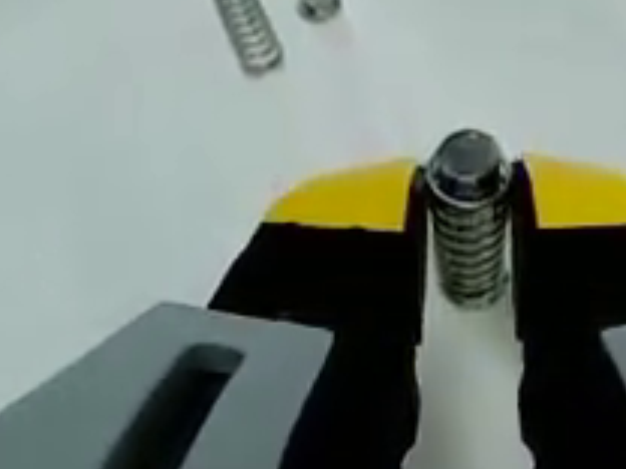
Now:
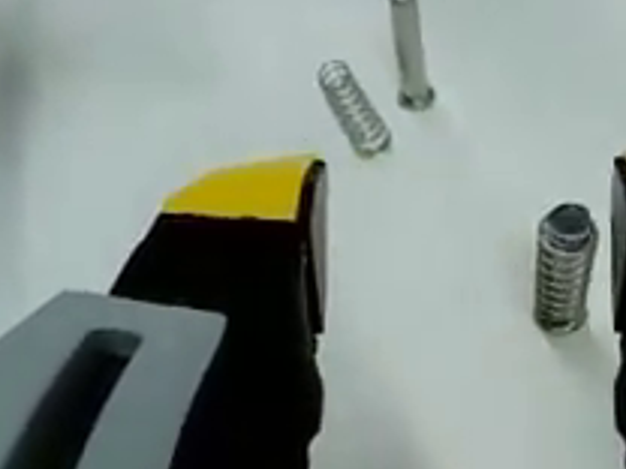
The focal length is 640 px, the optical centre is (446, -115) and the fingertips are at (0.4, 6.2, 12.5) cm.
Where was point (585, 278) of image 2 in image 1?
[498, 240]
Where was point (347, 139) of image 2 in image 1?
[235, 55]
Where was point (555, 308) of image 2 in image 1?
[467, 276]
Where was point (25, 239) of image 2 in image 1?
out of view
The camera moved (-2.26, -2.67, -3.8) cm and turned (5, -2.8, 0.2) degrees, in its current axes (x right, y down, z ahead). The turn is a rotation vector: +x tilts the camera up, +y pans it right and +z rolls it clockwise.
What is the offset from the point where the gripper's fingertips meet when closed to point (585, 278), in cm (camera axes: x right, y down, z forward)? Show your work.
In image 1: (498, 240)
Lens distortion: too large to triangulate
Estimated depth: about 15.2 cm
Right of the camera: about 3.9 cm
Down from the camera: about 11.0 cm
From the fingertips = (right, down, depth) - fingertips = (3.9, 11.0, 15.2) - (0.4, 6.2, 12.5) = (3.5, 4.8, 2.7) cm
Would closing now pinch that exact spot? no
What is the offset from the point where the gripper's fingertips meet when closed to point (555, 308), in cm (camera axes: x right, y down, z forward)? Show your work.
In image 1: (467, 276)
Lens distortion: too large to triangulate
Estimated depth: about 15.9 cm
Right of the camera: about 3.3 cm
Down from the camera: about 12.7 cm
From the fingertips = (right, down, depth) - fingertips = (3.3, 12.7, 15.9) - (0.4, 6.2, 12.5) = (2.9, 6.5, 3.4) cm
Would closing now pinch that exact spot? no
